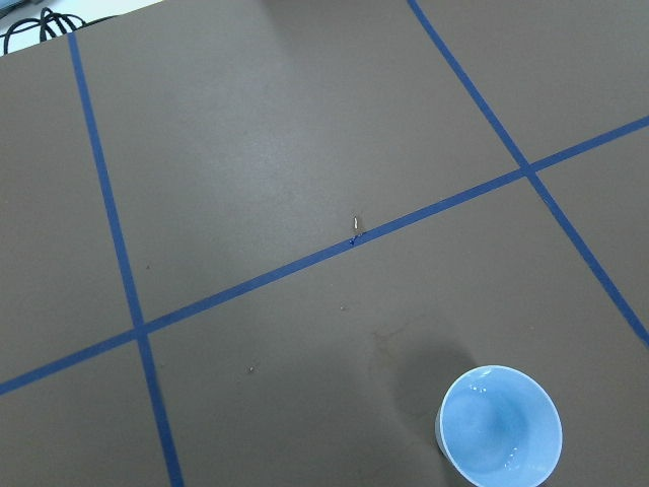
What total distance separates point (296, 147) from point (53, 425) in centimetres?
33.9

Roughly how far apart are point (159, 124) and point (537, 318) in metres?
0.434

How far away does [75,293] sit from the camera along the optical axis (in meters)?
0.437

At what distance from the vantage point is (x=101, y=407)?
0.392m

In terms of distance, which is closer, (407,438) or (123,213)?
(407,438)

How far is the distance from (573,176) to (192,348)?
1.338ft

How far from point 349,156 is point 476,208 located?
0.139 metres

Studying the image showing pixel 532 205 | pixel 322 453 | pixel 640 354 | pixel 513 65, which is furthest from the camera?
pixel 513 65

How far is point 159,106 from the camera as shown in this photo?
0.530 m

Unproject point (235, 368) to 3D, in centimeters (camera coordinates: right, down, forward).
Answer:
(-7.6, 10.9, 40.2)

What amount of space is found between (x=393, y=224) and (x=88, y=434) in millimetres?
323

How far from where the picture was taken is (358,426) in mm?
379

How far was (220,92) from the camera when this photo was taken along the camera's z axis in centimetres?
53.6

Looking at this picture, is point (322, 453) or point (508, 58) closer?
point (322, 453)

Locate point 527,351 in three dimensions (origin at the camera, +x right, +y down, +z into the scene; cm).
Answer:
(17.4, 9.4, 40.1)

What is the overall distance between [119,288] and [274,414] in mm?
187

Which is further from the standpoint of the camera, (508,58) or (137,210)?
(508,58)

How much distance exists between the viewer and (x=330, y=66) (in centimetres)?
54.8

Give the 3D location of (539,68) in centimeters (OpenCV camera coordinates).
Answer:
(24.8, -19.9, 53.7)

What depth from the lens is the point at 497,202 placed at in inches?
18.28

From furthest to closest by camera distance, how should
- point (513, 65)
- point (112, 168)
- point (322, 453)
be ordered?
1. point (513, 65)
2. point (112, 168)
3. point (322, 453)

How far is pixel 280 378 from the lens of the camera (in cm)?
39.7

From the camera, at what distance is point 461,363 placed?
1.307 feet
